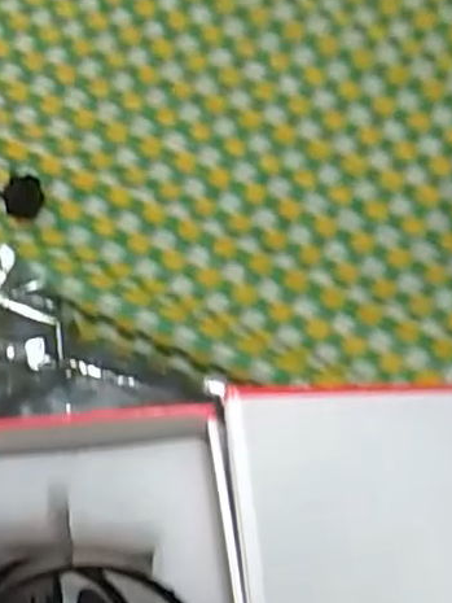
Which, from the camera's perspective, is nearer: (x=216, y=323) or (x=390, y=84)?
(x=216, y=323)

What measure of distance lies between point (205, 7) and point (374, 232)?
146 millimetres

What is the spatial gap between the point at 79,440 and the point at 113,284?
11.1 cm

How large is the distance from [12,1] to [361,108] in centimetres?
18.9

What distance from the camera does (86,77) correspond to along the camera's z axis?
1.345 feet

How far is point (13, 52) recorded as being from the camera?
42.2 cm

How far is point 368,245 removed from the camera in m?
0.372

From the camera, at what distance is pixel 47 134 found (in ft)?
1.327

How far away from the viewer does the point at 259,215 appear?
0.382 m

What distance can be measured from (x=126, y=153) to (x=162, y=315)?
0.092m

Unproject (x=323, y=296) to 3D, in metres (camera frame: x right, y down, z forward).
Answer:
(0.046, -0.002, 0.365)

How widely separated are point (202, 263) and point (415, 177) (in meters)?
0.111

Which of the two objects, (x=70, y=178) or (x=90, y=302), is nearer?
(x=90, y=302)

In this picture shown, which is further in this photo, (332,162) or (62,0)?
(62,0)

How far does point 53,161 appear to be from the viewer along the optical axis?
1.295ft

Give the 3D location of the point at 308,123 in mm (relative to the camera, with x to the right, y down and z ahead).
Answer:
(41, -85, 394)

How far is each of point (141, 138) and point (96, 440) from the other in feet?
0.596

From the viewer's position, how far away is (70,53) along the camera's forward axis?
41.6 centimetres

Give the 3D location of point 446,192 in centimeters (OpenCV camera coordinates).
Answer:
(10.6, -5.1, 37.8)

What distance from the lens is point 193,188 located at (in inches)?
15.32

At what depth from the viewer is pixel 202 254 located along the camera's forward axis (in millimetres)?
377
